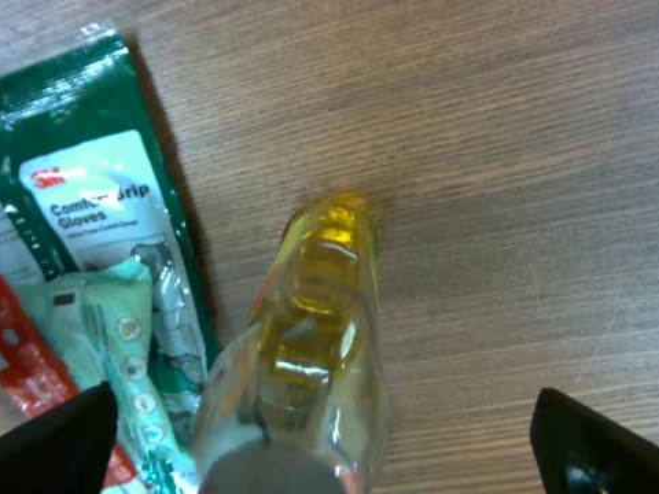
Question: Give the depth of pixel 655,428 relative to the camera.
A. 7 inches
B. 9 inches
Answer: B.

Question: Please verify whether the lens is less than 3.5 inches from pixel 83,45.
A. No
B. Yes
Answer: A.

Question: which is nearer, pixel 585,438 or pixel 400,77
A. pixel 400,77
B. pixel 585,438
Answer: B.

